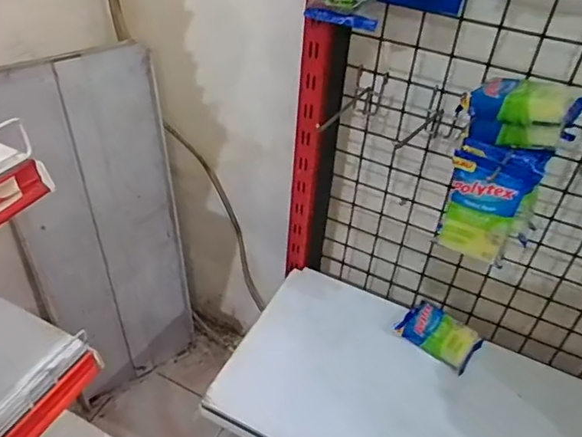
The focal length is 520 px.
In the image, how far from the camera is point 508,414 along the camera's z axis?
0.800 m

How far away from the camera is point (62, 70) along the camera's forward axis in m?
0.899

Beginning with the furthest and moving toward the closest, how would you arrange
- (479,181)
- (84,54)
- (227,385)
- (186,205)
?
(186,205)
(84,54)
(227,385)
(479,181)

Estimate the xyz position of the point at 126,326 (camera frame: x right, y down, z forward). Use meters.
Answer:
(-0.391, 0.257, 1.238)

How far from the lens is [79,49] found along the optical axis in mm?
964

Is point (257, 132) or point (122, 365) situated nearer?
point (257, 132)

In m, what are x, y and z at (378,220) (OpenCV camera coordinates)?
(0.156, 0.003, 0.937)

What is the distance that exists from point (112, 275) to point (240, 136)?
42.7 cm

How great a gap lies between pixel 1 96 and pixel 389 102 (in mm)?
641

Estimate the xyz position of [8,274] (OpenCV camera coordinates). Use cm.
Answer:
(-55.5, 10.9, 102.0)

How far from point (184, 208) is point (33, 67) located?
1.615 ft

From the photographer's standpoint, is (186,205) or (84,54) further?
(186,205)

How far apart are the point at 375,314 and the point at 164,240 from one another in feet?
1.723

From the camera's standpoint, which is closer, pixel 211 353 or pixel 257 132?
pixel 257 132

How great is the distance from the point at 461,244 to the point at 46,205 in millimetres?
767

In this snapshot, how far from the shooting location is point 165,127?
1.064 meters

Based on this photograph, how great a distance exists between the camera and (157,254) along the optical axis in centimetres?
120.5

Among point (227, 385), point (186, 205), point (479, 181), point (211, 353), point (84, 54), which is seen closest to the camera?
point (479, 181)

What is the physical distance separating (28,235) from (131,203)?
0.681 feet

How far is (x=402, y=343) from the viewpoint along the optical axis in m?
0.887

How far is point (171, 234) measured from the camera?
1.201 metres

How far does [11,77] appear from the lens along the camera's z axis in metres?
0.849

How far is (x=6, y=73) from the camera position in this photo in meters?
0.841
